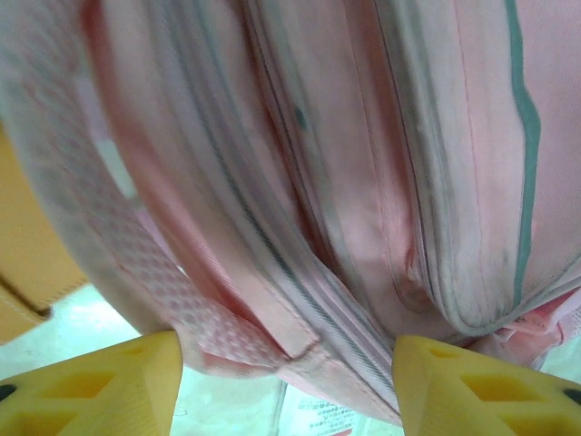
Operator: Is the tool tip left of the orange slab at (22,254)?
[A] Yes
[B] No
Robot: B
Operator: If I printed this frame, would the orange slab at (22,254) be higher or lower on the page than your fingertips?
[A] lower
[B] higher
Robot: B
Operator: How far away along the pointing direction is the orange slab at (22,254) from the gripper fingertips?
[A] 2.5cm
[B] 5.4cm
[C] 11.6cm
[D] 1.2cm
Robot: B
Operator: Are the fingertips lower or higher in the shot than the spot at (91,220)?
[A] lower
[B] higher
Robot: A
